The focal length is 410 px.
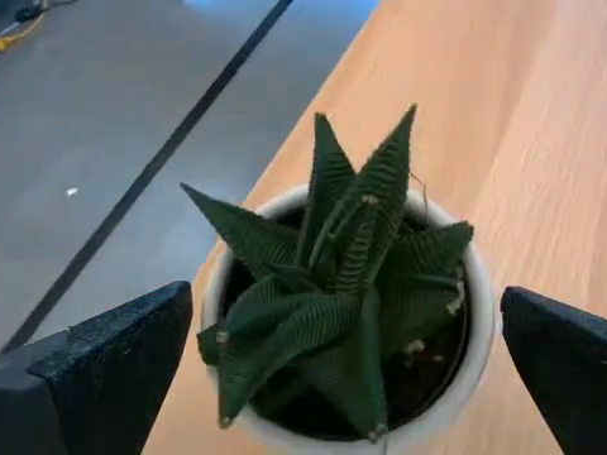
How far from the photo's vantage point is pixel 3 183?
70.47 inches

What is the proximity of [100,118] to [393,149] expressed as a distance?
6.751 feet

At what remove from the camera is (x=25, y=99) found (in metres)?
2.074

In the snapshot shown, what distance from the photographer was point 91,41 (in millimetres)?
2199

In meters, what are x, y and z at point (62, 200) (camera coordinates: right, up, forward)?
(-0.973, 0.110, 1.662)

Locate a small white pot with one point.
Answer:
(459, 381)

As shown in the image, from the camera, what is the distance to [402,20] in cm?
27.4

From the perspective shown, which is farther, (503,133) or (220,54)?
(220,54)

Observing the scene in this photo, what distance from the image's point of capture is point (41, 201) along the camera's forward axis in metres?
1.685

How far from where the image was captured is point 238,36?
192.4cm

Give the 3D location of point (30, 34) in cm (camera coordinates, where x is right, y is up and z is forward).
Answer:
(-157.3, 111.4, 237.8)

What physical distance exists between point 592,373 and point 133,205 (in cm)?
168.0

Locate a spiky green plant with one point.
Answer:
[339, 303]

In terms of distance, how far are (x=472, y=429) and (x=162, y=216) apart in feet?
4.922

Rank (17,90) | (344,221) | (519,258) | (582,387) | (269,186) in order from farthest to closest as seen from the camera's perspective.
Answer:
(17,90)
(269,186)
(519,258)
(344,221)
(582,387)

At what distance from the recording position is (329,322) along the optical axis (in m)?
0.090

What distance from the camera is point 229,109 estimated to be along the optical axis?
5.681ft

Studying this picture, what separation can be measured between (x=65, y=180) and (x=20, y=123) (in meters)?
0.544

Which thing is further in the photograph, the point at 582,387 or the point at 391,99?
the point at 391,99
